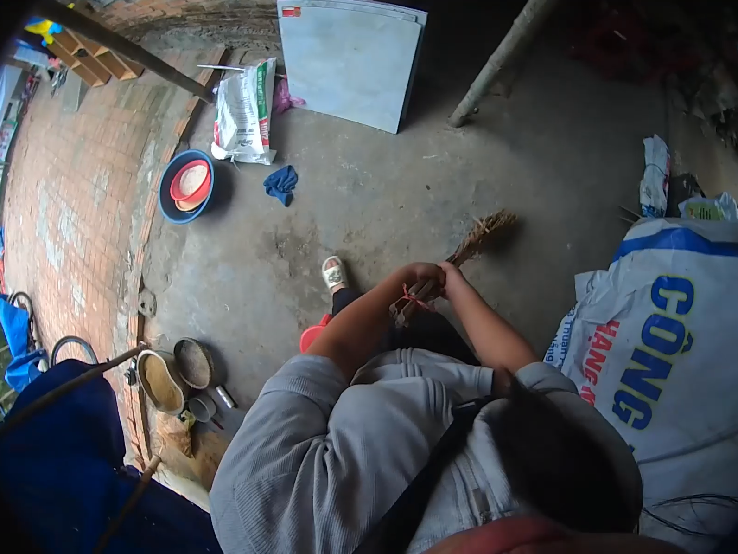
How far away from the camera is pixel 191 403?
1.41m

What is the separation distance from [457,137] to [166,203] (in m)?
1.59

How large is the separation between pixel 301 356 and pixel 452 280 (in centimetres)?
35.1

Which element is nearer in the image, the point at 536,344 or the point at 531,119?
the point at 531,119

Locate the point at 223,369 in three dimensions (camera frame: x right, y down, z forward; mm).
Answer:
(-862, 538, 1468)

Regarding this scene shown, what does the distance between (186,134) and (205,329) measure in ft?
3.83

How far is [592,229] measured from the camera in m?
1.17

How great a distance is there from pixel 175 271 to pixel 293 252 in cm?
79.5

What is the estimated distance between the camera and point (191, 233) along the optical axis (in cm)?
139.1

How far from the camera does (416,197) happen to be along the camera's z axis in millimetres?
1265

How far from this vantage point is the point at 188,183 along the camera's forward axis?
1288mm

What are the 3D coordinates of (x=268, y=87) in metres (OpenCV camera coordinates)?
(-0.532, -0.960, 1.158)

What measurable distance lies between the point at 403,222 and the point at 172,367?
1583 millimetres

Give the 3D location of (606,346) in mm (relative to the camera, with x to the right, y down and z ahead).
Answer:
(1160, 349, 1013)

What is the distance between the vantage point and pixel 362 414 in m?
0.23

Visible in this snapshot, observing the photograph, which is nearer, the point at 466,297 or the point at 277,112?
the point at 466,297

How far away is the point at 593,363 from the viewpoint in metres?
1.07

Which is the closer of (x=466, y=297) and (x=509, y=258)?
(x=466, y=297)

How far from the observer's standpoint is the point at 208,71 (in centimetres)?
117.4

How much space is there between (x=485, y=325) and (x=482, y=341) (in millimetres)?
26

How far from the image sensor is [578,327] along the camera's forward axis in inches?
44.75

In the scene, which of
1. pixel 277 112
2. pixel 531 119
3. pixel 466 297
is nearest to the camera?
pixel 466 297

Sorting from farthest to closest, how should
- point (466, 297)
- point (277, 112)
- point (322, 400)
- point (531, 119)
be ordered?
1. point (277, 112)
2. point (531, 119)
3. point (466, 297)
4. point (322, 400)
